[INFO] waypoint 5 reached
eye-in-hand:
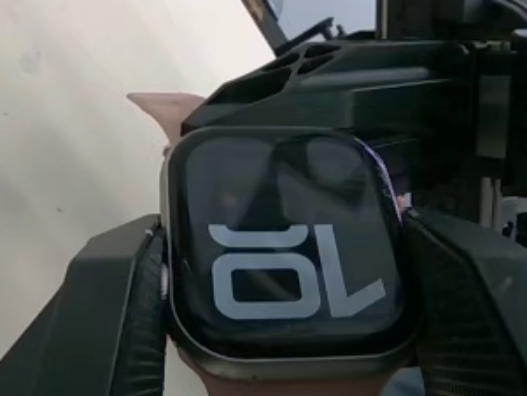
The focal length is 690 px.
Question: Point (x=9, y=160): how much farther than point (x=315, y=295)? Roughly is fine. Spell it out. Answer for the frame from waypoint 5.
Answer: Thirteen centimetres

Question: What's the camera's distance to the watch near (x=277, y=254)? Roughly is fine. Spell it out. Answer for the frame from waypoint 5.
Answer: Nine centimetres

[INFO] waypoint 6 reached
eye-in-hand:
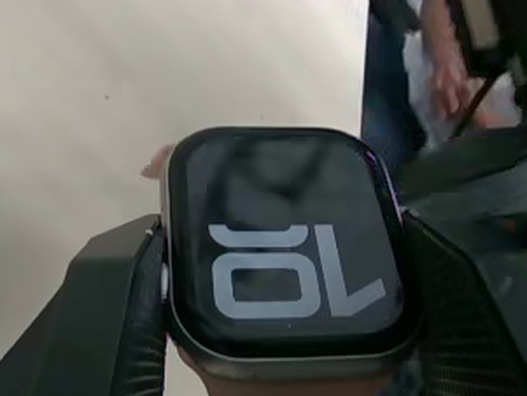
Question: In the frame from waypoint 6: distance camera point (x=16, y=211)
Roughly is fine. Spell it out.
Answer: Twenty centimetres

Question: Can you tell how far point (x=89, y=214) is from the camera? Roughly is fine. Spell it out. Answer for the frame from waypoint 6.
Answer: Twenty-two centimetres

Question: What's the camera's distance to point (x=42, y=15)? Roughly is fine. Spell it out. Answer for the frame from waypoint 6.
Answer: Twenty-four centimetres

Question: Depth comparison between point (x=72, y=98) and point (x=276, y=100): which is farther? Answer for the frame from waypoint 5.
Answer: Point (x=72, y=98)

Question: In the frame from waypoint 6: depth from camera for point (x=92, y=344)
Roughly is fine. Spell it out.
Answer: Seven centimetres

